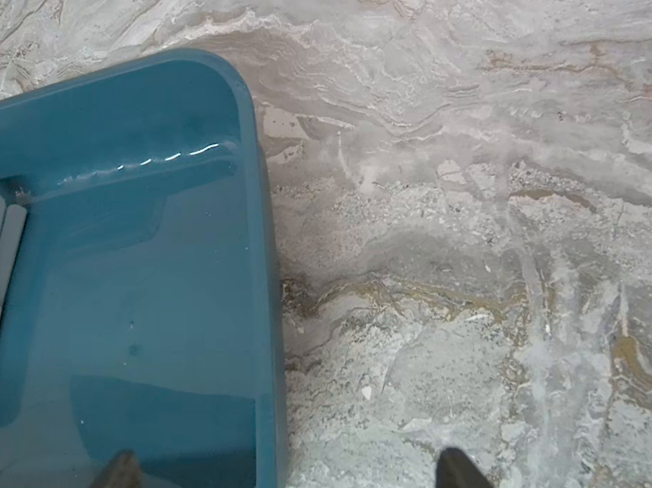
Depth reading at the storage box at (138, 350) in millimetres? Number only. 283
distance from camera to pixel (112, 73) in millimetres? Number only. 261
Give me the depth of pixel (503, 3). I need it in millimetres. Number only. 286
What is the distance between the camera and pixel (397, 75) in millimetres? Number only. 290
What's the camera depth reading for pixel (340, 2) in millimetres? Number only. 316
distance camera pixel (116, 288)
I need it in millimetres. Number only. 298
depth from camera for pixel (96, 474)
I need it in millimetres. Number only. 271
